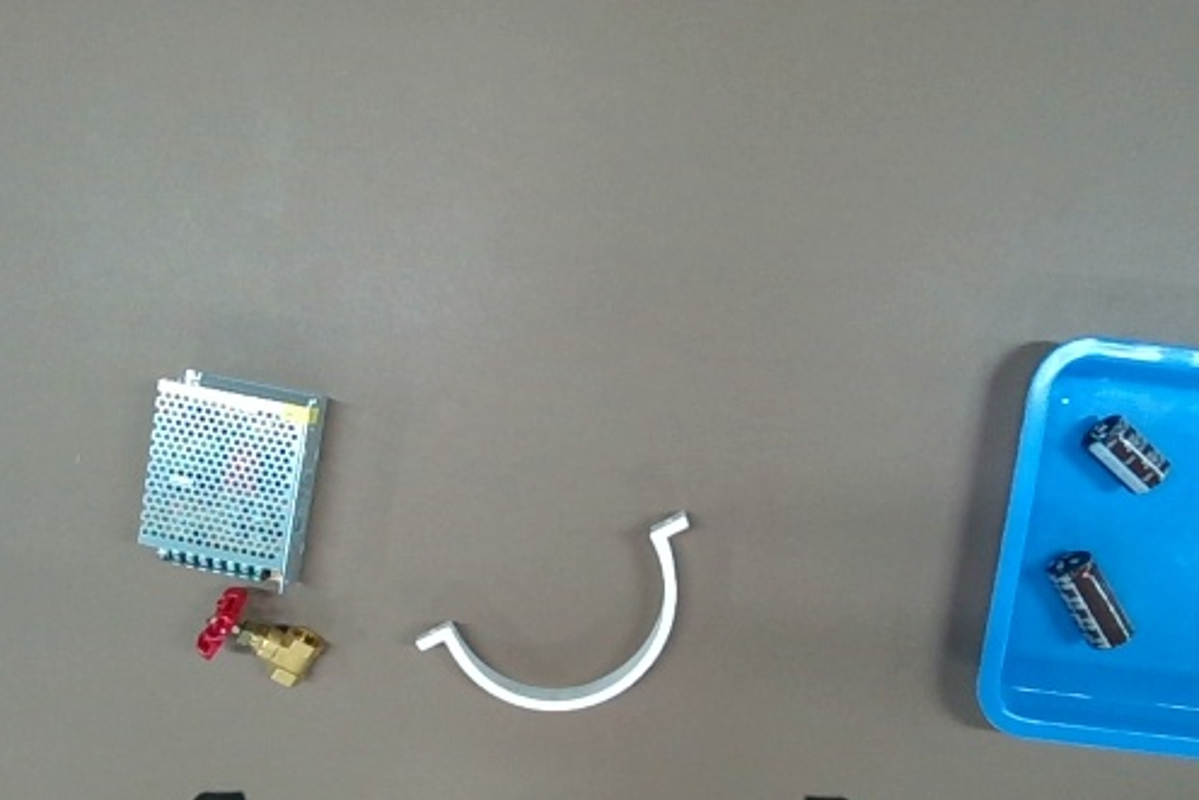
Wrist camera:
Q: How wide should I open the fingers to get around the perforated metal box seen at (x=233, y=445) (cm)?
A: 10 cm
